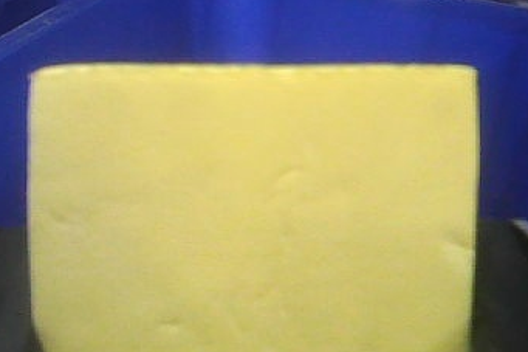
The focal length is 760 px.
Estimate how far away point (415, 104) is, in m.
0.087
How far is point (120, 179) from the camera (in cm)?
8.6
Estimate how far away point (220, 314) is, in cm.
8.6
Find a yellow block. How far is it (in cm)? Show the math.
Pixel: (251, 233)
Edge pixels: (31, 265), (471, 265)
Size in the image = 471 - 31 = 440 px
True size ≈ 5.0 cm
Depth = focal length · true size / size in the image = 760 · 5.0 / 440 = 8.6 cm
